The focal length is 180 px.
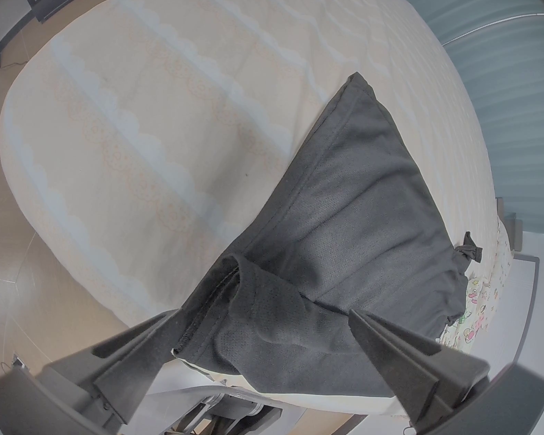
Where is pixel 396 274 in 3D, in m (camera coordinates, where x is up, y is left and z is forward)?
(-0.063, -0.142, 0.174)

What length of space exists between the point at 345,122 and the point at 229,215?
0.407 ft

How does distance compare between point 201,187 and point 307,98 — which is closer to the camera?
point 201,187

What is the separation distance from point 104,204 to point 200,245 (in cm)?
7.2

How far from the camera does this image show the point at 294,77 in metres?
0.14

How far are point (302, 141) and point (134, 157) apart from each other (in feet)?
0.41

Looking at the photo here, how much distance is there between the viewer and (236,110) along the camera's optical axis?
122 millimetres

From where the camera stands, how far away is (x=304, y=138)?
0.14m

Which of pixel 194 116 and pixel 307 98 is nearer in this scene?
pixel 194 116

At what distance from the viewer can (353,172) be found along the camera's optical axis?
5.56 inches

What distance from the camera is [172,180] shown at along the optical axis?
107 millimetres

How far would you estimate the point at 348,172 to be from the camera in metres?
0.14

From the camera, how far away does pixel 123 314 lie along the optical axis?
9.8cm

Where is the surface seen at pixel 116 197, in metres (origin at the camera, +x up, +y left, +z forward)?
(0.015, 0.101, 0.092)

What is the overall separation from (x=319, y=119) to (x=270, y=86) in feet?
0.16

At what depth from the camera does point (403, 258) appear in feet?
0.59

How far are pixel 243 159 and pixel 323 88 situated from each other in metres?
0.11

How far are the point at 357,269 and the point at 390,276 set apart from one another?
0.194ft

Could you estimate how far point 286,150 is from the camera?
0.446ft

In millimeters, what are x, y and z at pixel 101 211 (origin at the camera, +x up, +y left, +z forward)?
(5, 112, 89)
